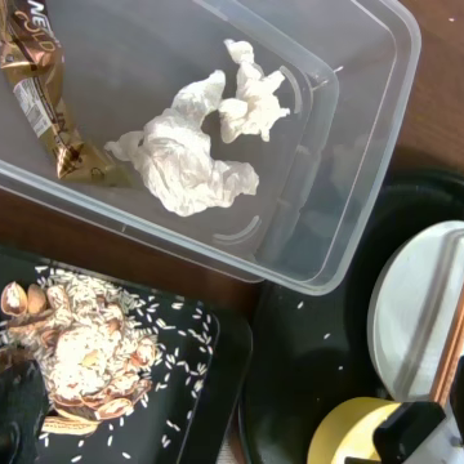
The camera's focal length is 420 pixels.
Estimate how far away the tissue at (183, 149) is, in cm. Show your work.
Physical span ≈ 6.8 cm
Edges: (164, 111), (212, 207)
Span in the image = √((212 - 164)² + (207 - 111)²) = 107 px
Distance = focal length · physical span / span in the image = 420 · 6.8 / 107 = 26.7 cm
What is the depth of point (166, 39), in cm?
29.7
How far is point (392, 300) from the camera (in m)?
0.385
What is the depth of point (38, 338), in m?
0.261
